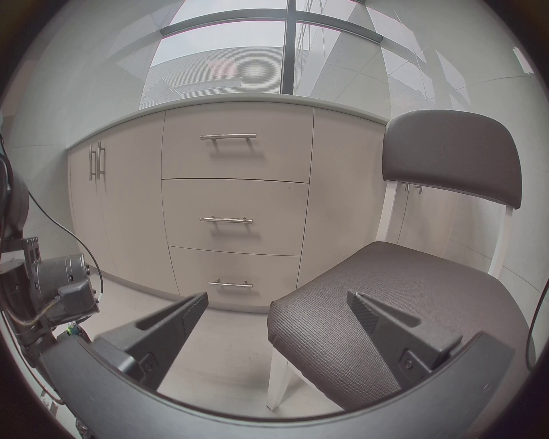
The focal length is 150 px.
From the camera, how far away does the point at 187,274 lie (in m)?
0.467

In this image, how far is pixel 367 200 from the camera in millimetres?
417

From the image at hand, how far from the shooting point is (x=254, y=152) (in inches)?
14.70

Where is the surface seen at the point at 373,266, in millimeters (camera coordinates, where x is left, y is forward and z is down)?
(-150, 194, 71)

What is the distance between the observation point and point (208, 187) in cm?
39.3

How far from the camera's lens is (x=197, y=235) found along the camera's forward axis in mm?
430

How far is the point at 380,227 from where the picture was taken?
34.2 centimetres

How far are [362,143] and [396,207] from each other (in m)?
0.251

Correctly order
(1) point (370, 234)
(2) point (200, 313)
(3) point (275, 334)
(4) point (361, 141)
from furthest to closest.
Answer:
(1) point (370, 234) → (4) point (361, 141) → (3) point (275, 334) → (2) point (200, 313)

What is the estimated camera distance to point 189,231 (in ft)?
1.399

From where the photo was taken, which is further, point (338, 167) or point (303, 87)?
point (303, 87)

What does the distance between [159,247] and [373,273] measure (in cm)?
60.8

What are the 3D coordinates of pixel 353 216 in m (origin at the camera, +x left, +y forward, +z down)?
(-0.245, 0.429, -0.010)

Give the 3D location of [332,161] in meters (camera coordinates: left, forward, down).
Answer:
(-0.161, 0.384, -0.164)

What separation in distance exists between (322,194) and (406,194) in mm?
331

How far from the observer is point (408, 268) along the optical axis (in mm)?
180

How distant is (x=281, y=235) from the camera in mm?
437

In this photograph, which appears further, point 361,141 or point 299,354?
point 361,141

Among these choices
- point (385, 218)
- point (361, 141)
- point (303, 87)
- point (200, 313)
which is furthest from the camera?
point (303, 87)

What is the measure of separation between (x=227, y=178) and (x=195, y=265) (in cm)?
31.4

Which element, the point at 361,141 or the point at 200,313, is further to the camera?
the point at 361,141

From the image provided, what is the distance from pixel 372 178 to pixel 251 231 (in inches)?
15.99
